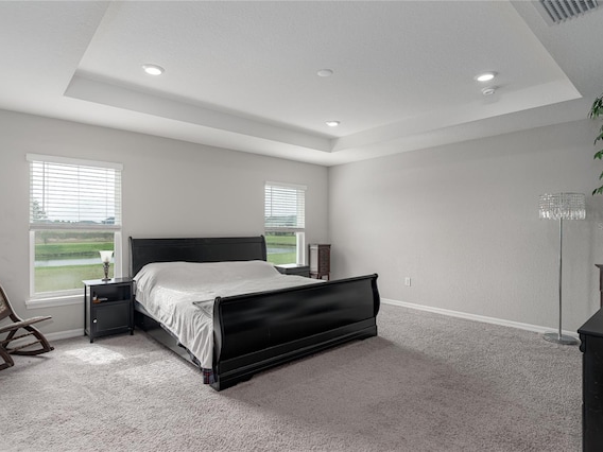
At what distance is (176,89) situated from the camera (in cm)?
372

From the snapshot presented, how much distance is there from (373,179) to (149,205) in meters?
3.67

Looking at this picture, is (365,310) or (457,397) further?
(365,310)

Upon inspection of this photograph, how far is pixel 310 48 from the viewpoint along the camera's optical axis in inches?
112

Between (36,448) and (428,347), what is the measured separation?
3381 millimetres

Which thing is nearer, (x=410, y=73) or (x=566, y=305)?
(x=410, y=73)

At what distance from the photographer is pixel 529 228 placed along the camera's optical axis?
4.56 m

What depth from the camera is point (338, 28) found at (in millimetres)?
2557

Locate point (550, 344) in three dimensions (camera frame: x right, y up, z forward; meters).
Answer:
(2.73, -1.30, 3.96)

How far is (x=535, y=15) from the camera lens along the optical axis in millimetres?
2152

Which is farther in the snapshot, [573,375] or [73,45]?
[573,375]

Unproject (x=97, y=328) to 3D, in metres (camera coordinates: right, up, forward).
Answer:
(-2.27, -1.14, 3.93)

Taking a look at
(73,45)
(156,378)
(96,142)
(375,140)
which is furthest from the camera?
(375,140)

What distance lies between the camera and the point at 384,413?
96.6 inches

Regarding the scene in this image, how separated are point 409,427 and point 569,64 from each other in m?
2.91

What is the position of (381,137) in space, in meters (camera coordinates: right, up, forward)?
(1.14, 1.27, 5.12)

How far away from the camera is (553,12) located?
2.12 metres

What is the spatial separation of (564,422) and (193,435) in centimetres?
238

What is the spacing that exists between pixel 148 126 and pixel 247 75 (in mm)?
1658

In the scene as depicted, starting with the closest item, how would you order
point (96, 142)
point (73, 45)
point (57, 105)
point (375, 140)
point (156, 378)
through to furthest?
point (73, 45) < point (156, 378) < point (57, 105) < point (96, 142) < point (375, 140)

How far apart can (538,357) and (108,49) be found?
481cm

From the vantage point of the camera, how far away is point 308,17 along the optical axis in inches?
95.3

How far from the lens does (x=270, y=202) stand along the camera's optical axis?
20.1 ft
